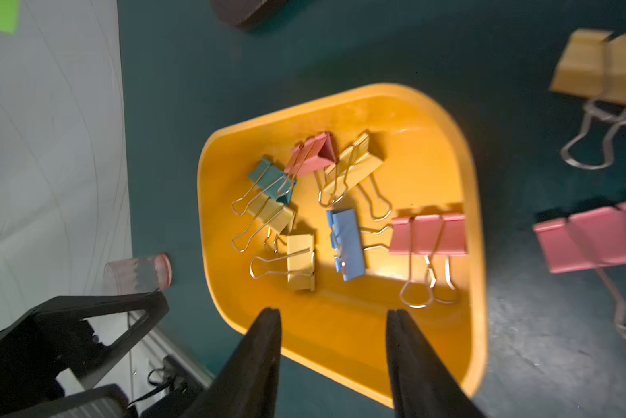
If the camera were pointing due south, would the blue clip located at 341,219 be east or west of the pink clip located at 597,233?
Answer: East.
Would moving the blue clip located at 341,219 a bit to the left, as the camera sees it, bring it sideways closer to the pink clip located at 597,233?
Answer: No.
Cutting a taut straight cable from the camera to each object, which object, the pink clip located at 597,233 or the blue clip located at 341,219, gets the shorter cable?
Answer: The pink clip.
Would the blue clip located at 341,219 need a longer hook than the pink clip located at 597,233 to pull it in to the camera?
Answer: Yes.
